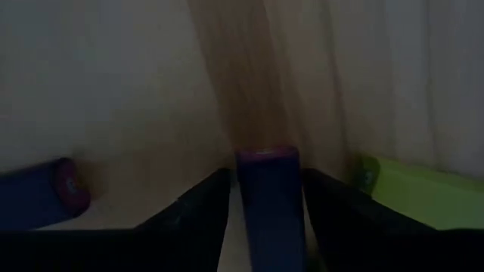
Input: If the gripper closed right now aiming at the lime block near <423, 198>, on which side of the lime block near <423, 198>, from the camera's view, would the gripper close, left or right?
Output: left
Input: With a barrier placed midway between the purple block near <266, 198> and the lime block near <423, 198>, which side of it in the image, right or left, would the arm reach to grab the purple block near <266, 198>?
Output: left
